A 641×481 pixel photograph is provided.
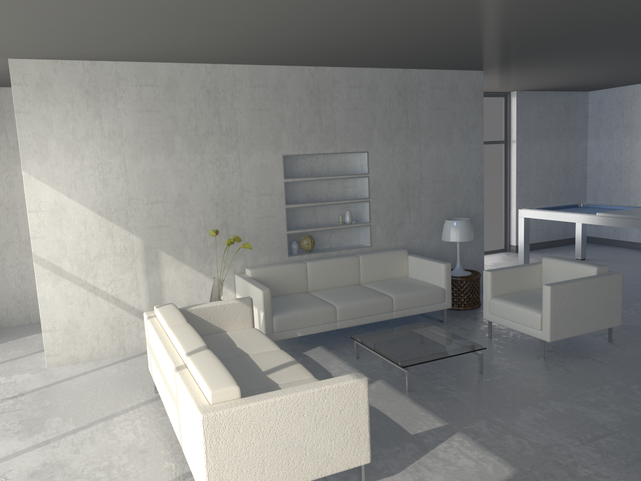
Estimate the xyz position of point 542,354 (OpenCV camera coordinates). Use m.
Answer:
(1.73, 0.89, 4.32)

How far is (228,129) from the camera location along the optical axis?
5.06m

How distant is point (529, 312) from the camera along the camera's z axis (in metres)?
4.36

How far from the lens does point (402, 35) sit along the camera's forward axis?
4.13m

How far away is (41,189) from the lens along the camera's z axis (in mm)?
4481

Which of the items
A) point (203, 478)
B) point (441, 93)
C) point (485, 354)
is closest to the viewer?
point (203, 478)

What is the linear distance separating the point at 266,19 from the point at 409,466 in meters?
2.75

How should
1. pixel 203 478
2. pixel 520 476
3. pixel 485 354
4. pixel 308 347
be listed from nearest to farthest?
pixel 203 478
pixel 520 476
pixel 485 354
pixel 308 347

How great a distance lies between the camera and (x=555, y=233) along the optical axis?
9.13 m

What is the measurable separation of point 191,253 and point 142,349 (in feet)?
3.13

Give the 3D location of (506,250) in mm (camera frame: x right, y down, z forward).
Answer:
(2992, 156, 8950)

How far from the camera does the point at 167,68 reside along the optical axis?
15.7 feet

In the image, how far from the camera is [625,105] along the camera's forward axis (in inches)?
336

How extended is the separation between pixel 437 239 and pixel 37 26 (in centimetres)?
430

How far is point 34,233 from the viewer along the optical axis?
177 inches

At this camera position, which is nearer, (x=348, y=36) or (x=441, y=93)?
(x=348, y=36)

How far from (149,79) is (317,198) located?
1974 mm

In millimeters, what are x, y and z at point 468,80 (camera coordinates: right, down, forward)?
(1623, -1754, 6087)

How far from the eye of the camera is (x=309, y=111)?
17.6ft

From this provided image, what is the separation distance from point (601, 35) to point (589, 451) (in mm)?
3279

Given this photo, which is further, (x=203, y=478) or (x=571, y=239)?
(x=571, y=239)

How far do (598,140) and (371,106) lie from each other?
5251mm

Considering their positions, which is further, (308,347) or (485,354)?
(308,347)
